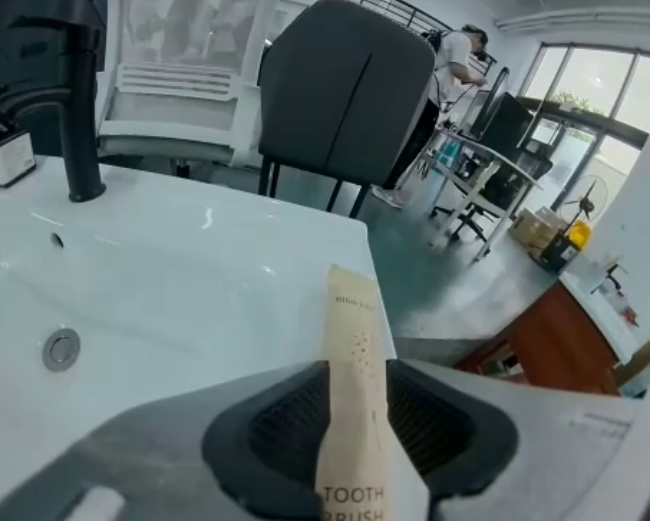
Q: Looking at this photo, what's the depth of point (x=289, y=228)? Give it in m.
A: Its depth is about 0.24 meters.
Q: Looking at this photo, what's the depth of point (x=478, y=293)? Give it in m.
A: Its depth is about 1.13 meters.
Q: Looking at this photo, what's the depth of point (x=498, y=91)? Give it in m.
A: Its depth is about 0.79 meters.
Q: Looking at this photo, what's the depth of point (x=517, y=95)? Give it in m.
A: Its depth is about 2.84 meters.
